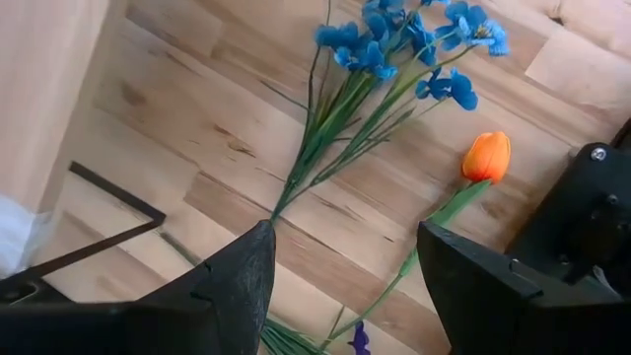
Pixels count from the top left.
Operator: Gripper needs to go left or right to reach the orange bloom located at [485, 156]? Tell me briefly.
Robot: Looks like right.
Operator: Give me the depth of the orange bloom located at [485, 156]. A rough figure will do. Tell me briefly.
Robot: I'd estimate 0.25 meters.
